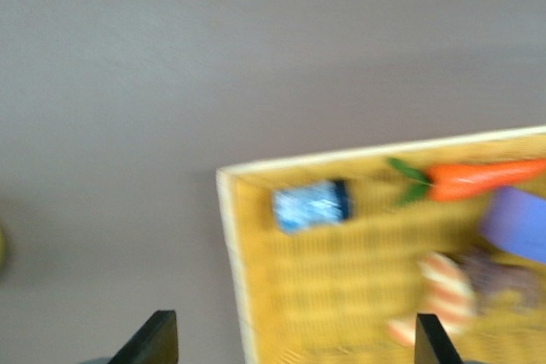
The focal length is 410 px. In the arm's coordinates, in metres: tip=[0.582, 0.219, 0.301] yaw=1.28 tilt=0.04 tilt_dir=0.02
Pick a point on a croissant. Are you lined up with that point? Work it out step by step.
Croissant: at (445, 288)
Going straight down, the gripper lands at: (311, 194)
Offset right in the picture ≈ 0.148 m
Offset up in the picture ≈ -0.114 m
Picture right, in the arm's axes = (cos(yaw), sin(yaw)) = (cos(1.28), sin(1.28)) = (0.287, 0.958)
Picture up, in the arm's axes = (-sin(yaw), cos(yaw)) = (-0.958, 0.287)
Move = offset right × picture right + offset up × picture up = 0.148 × (0.287, 0.958) + (-0.114) × (-0.958, 0.287) = (0.152, 0.109) m
Target = tip + move = (0.582, 0.219) + (0.152, 0.109) = (0.734, 0.328) m
Distance to move = √(0.152² + 0.109²) = 0.187 m
Lined up (within 0.02 m)? 0.187 ≥ 0.02, so no
